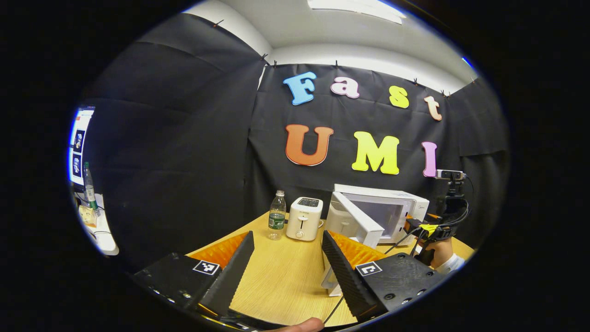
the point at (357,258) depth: 8 cm
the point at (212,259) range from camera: 8 cm
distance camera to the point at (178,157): 53 cm
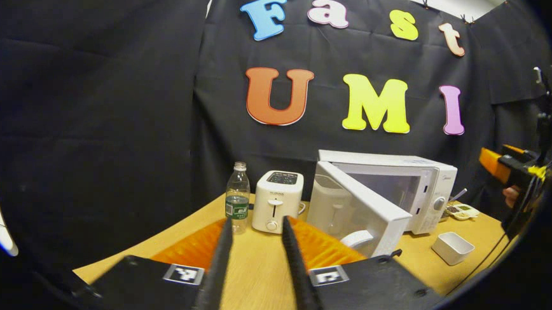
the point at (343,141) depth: 85 cm
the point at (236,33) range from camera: 82 cm
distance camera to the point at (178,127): 76 cm
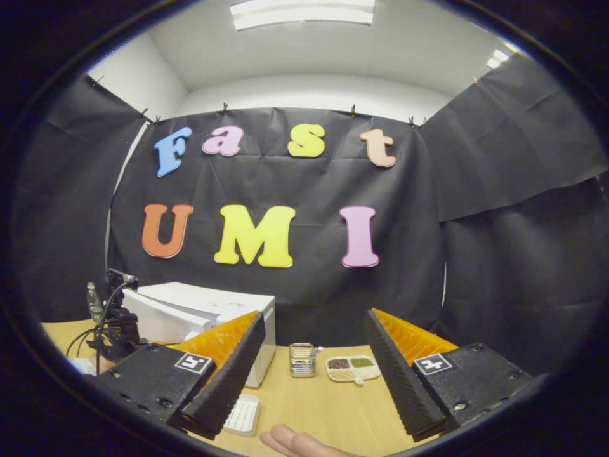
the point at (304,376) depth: 44 cm
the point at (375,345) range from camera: 11 cm
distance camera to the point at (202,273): 81 cm
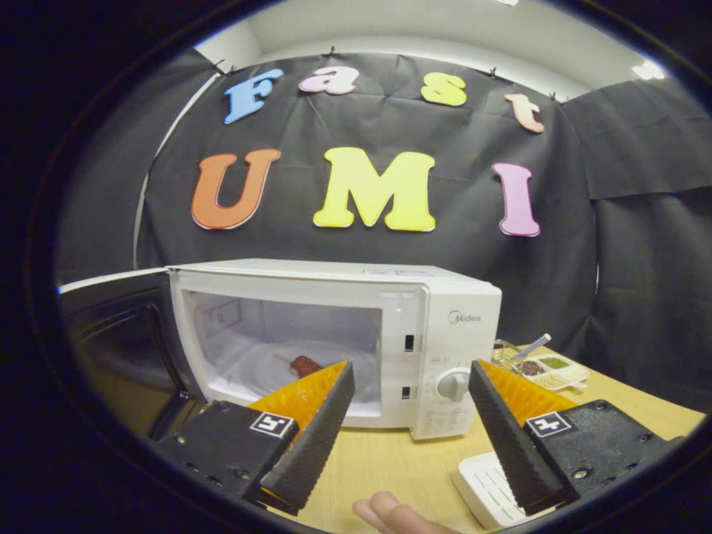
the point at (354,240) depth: 67 cm
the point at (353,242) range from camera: 67 cm
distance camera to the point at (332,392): 11 cm
